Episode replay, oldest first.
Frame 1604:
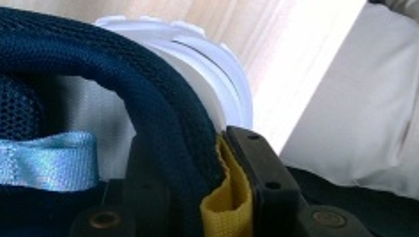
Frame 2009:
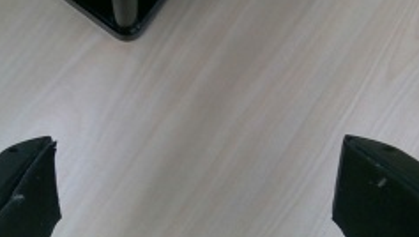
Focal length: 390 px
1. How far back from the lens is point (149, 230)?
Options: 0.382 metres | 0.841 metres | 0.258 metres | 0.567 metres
0.258 metres
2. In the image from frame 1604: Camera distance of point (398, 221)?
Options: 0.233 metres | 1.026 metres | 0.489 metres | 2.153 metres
0.489 metres
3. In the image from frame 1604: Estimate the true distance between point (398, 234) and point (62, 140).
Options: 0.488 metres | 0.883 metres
0.488 metres
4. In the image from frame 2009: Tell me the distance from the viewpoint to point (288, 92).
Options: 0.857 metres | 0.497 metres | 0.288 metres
0.288 metres
